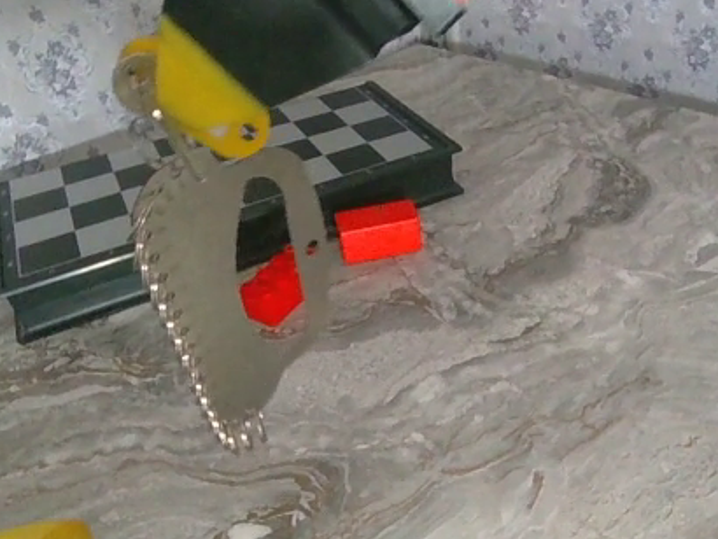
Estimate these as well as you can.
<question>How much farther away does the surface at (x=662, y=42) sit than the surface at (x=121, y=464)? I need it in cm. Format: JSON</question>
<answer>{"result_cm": 34.5}</answer>
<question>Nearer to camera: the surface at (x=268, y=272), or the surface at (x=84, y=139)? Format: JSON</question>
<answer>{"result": "surface at (x=268, y=272)"}</answer>
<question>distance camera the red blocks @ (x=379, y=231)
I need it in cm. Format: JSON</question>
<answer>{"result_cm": 50.7}</answer>
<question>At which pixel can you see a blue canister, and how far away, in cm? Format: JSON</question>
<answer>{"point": null, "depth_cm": null}</answer>
